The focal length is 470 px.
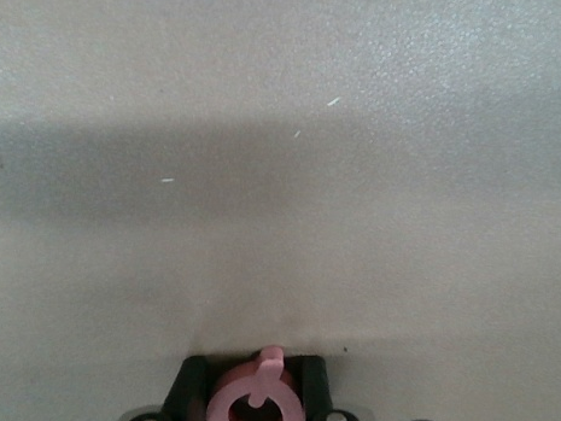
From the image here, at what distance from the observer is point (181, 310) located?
0.500 ft

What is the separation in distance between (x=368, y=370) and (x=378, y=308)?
0.074 ft

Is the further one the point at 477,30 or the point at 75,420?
the point at 75,420

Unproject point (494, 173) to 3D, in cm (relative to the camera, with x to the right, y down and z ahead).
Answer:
(6.6, -1.2, 14.3)

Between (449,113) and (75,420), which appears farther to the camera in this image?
(75,420)

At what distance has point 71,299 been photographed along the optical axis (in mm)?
152

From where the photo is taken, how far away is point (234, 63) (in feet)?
0.45

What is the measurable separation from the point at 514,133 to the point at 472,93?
0.059ft

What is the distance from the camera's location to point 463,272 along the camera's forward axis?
14.9 centimetres

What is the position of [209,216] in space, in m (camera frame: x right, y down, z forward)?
(-0.022, 0.002, 0.146)

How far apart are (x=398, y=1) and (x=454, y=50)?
0.84 inches

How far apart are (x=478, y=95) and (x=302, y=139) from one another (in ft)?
0.18

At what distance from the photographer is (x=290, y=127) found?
0.14 m

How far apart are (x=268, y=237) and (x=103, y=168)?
0.06 meters

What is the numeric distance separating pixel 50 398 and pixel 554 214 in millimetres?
178

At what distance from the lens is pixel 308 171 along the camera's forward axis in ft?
0.47

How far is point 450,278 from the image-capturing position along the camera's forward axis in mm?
150

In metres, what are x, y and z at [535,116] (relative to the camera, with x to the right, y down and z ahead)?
(0.077, -0.028, 0.139)

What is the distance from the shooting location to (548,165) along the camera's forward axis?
14.2 cm

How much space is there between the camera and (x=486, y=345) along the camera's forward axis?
154mm
